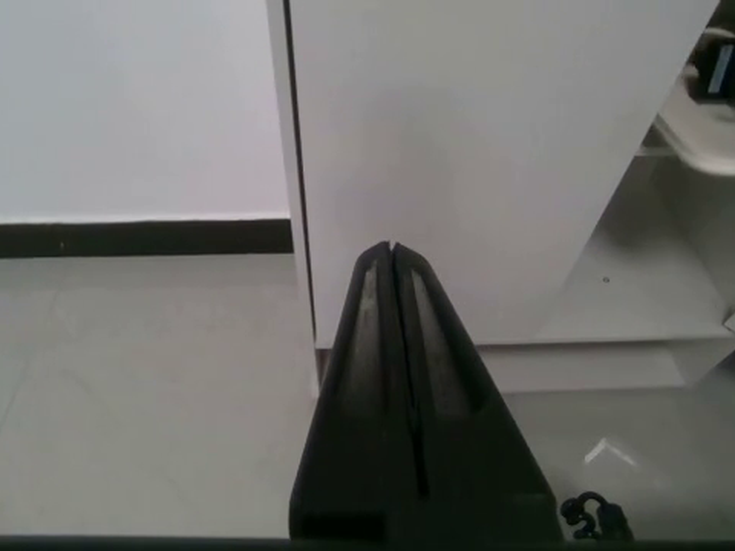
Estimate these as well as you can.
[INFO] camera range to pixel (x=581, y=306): 64.0 centimeters.
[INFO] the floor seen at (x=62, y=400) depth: 69.3 centimeters.
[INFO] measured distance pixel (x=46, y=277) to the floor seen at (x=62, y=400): 23.6 centimeters.
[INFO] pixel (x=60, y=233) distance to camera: 80.0 centimeters.
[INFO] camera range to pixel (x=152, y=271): 82.9 centimeters.
